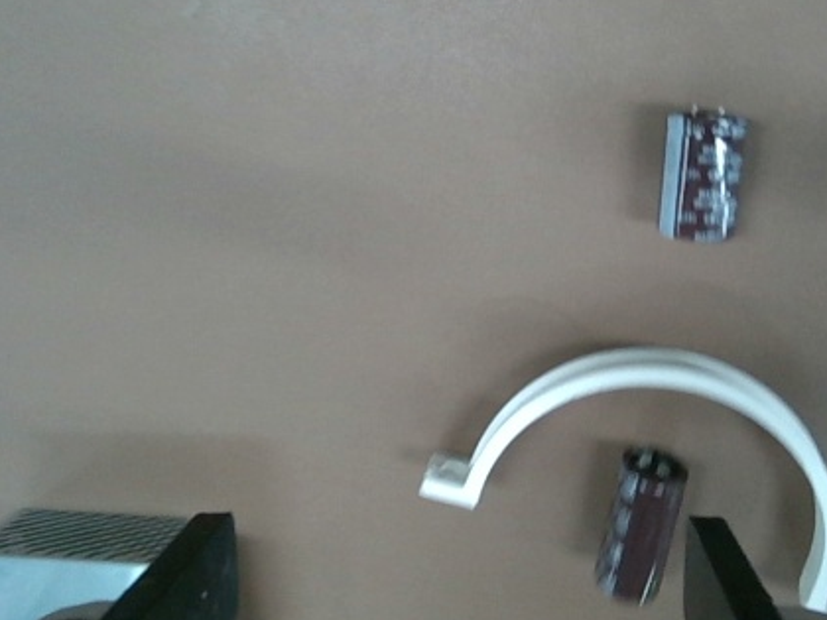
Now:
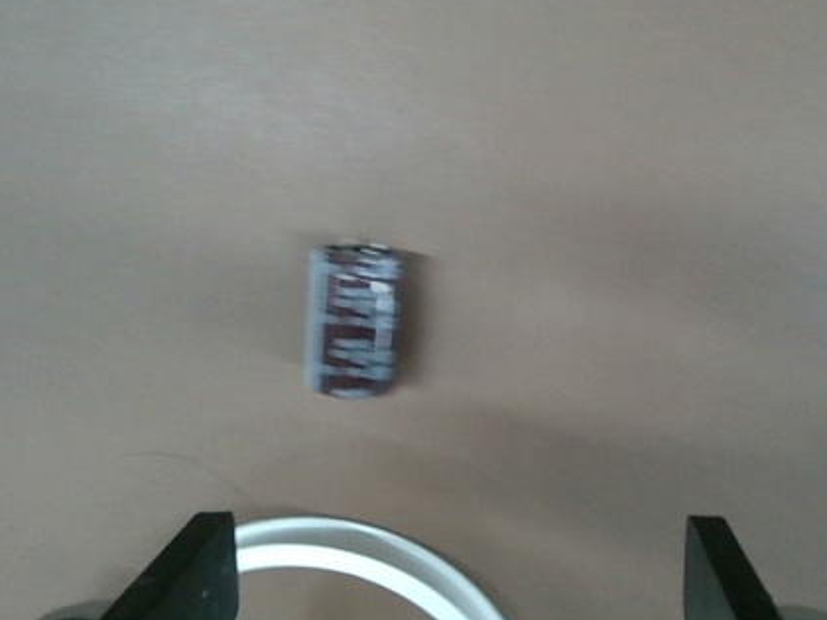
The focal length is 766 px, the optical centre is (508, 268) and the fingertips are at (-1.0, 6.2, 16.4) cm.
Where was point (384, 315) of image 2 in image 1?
[733, 170]
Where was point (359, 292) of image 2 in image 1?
[714, 150]
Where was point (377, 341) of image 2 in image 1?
[726, 193]
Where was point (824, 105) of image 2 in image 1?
out of view
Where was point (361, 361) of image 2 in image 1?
[714, 210]
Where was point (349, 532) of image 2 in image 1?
[676, 361]
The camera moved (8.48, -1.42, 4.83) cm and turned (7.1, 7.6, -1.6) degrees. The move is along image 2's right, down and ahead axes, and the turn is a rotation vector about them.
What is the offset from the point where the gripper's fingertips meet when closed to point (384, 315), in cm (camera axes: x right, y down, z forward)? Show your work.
In image 1: (733, 170)
Lens distortion: small
With the camera's turn undone = (733, 170) rotated by (-7.1, -7.6, 1.6) degrees = (626, 272)
Disparity in x = 626 - 384 = 242 px
Pixels from centre = 626 - 508 = 118 px
Depth = (focal length · move right - pixels from centre · move ahead) / disparity = (766 · 8.48 - 118 · 4.83) / 242 = (6495.68 - 569.94) / 242 = 5925.74 / 242 = 24.5 cm
Right of the camera = (x - centre x) · depth / focal length = (384 - 508) · 24.5 / 766 = -4.0 cm
Down from the camera = (y - centre y) · depth / focal length = (315 - 268) · 24.5 / 766 = 1.5 cm
From the fingertips = (right, down, depth) - fingertips = (-4.0, 1.5, 24.5) - (-1.0, 6.2, 16.4) = (-3.0, -4.7, 8.1) cm
Between the fingers? no
